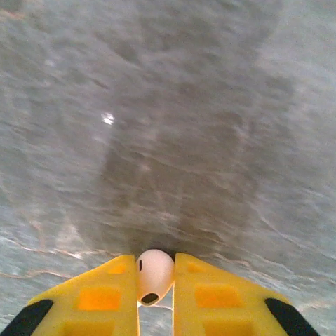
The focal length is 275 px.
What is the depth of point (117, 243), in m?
0.091
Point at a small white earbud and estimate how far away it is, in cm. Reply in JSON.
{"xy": [154, 276], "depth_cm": 8.3}
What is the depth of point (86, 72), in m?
0.061
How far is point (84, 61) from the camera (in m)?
0.060
